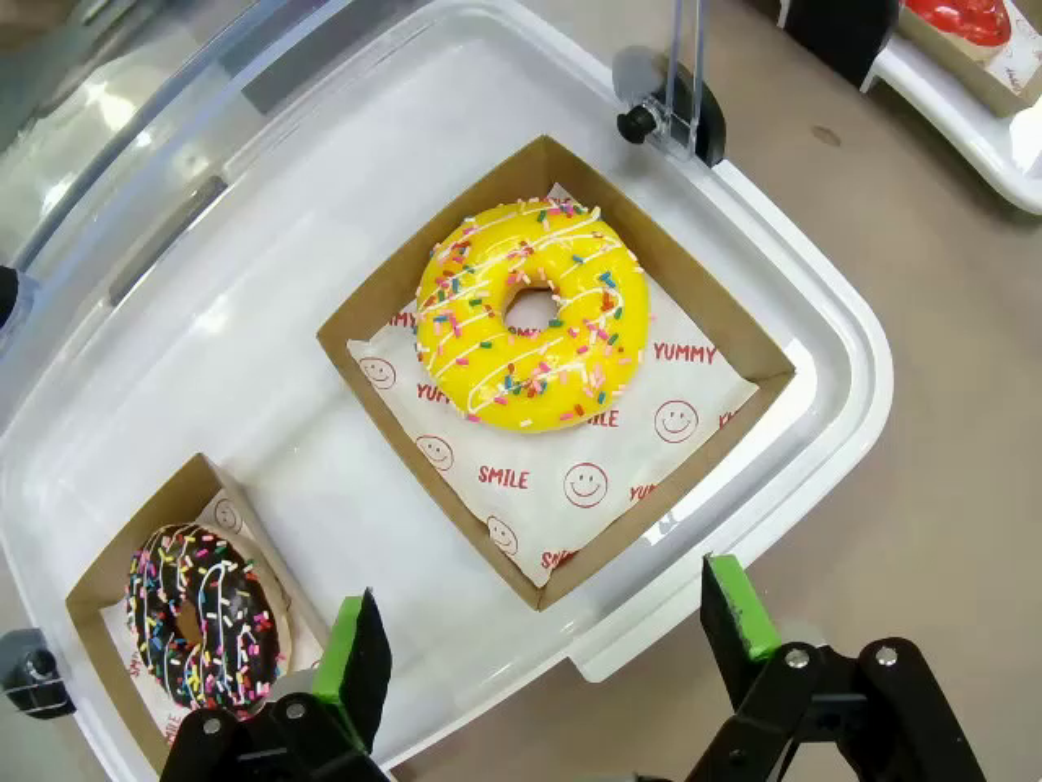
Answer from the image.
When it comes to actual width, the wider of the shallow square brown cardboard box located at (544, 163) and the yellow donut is the shallow square brown cardboard box.
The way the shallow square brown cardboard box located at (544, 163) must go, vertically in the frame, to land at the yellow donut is down.
